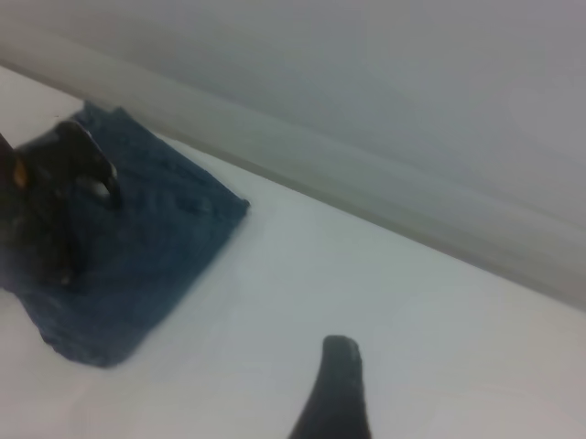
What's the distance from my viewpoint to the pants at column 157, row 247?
63.5 centimetres.
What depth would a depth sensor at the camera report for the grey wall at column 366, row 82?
59.4 centimetres.
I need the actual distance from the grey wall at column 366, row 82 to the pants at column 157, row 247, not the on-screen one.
29.5 centimetres.
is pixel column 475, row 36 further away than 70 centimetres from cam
No.
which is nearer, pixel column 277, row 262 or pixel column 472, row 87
Pixel column 472, row 87.
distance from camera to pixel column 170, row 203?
66.7 centimetres.
